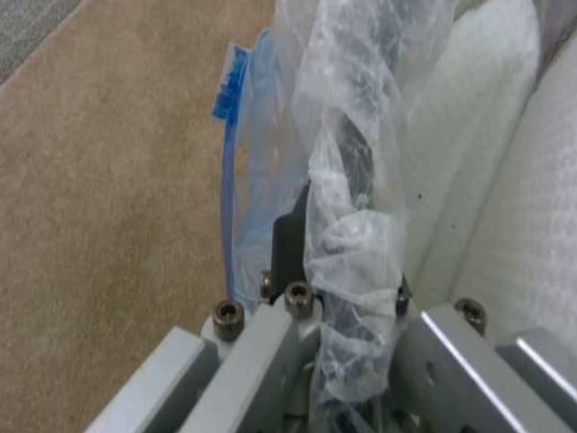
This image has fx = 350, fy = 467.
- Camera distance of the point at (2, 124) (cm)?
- The depth is 48 cm.
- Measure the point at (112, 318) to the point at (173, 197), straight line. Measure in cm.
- Around 14 cm, point to point.
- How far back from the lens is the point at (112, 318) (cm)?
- Looks like 39 cm.
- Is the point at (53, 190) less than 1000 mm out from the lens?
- Yep.
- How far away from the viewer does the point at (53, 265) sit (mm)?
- About 404 mm.
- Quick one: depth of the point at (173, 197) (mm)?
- Around 469 mm.
